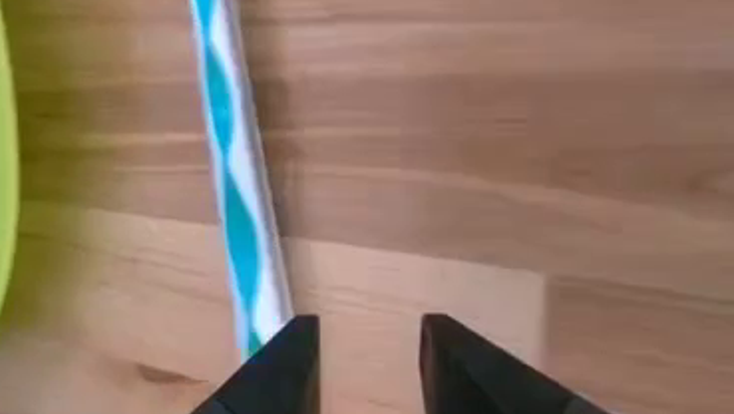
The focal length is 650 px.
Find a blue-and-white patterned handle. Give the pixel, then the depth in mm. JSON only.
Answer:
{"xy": [229, 198], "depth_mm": 133}

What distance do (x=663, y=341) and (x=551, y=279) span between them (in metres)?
0.02

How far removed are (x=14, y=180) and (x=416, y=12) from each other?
104mm

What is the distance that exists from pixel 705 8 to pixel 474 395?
66mm

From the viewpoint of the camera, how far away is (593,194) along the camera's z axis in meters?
0.11

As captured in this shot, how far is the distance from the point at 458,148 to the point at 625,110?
0.03 m

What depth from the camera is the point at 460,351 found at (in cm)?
8.8

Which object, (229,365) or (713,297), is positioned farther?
(229,365)

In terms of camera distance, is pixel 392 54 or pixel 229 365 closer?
pixel 392 54

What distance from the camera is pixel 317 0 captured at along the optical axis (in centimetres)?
12.1

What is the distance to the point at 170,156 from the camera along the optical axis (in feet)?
0.48

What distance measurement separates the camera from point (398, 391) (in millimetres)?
142

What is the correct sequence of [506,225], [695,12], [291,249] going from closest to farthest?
[695,12], [506,225], [291,249]

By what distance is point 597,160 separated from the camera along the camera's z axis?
0.11 m

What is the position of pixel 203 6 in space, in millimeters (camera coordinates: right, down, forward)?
(-32, -39, 124)

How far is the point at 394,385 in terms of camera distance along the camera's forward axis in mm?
141

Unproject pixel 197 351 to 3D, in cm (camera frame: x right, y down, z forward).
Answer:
(-4.4, 3.8, 16.4)

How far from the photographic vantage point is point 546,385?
78 millimetres
